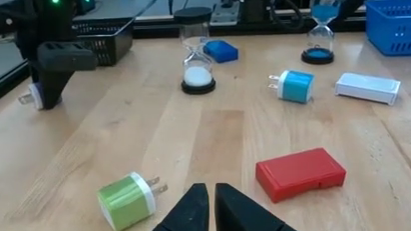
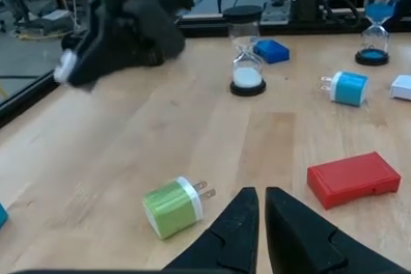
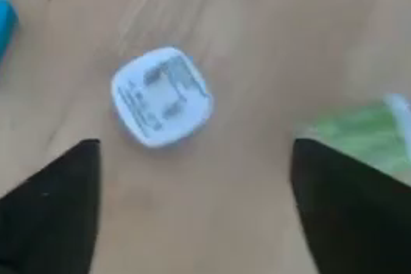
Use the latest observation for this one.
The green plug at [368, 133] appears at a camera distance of 17.2 cm.
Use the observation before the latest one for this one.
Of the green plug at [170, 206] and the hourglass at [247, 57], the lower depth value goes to the green plug.
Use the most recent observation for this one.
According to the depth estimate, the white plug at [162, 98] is 16.9 cm from the camera.
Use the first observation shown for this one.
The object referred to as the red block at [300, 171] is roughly 6.4 cm long.
